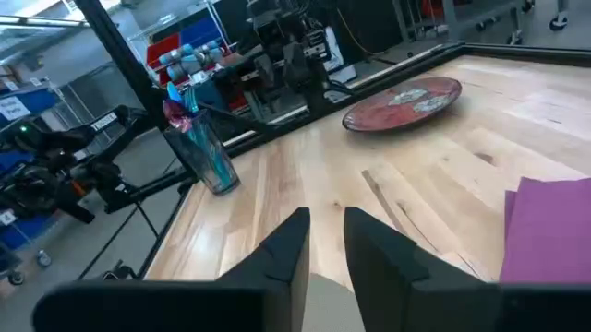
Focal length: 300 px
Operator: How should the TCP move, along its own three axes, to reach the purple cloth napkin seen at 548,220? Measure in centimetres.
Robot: right 18.8, down 6.6, forward 10.8
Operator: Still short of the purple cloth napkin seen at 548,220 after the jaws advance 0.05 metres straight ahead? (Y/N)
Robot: Y
